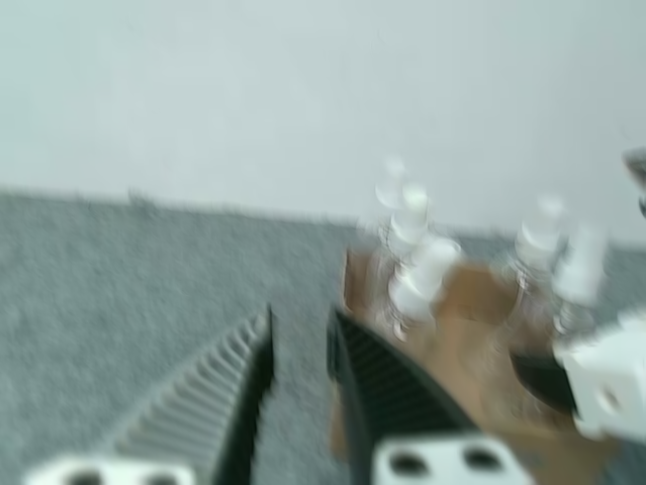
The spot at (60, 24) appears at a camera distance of 40.5 cm.
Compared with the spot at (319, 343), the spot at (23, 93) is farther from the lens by 9.3 cm.
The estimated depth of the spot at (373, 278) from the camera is 31.5 cm.
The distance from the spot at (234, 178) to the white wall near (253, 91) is 9.5 cm.
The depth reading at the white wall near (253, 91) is 43.2 cm.
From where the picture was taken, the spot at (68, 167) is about 48.2 cm away.
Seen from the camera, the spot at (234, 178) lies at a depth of 48.3 cm.
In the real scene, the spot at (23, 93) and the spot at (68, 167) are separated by 7.9 cm, point to point.
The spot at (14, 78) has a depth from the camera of 43.2 cm.
